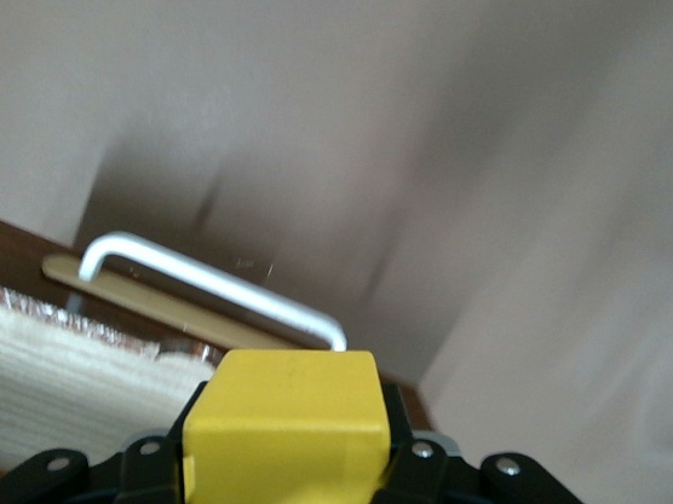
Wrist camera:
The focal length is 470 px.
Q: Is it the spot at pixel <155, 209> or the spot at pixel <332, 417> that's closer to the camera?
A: The spot at pixel <332, 417> is closer.
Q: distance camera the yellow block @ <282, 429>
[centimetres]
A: It's roughly 11.7 centimetres from the lens.
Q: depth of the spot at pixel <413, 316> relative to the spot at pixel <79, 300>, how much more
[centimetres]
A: The spot at pixel <413, 316> is 21.2 centimetres farther back.
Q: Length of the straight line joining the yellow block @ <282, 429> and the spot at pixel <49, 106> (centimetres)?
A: It comes to 38.8 centimetres.
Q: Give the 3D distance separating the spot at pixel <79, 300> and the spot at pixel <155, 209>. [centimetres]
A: ~17.6 centimetres
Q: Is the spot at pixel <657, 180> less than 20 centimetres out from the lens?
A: No
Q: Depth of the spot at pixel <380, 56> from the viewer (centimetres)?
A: Close to 38.8 centimetres.
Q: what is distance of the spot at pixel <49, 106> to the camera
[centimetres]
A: About 38.3 centimetres.
